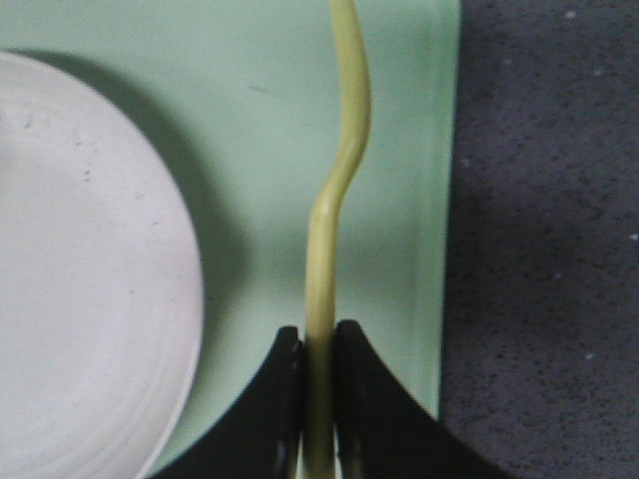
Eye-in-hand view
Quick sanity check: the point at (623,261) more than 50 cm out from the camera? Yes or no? no
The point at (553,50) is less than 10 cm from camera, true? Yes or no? no
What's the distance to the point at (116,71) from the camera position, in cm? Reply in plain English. The distance between the lens and the point at (116,71) is 21.2 cm.
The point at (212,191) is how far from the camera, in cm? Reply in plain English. The camera is separated from the point at (212,191) by 21.1 cm.
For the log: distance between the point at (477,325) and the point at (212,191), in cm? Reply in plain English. The segment joining the point at (477,325) and the point at (212,191) has a length of 12.8 cm.
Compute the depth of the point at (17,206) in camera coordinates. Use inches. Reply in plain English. The distance from the camera to the point at (17,206) is 8.1 in.
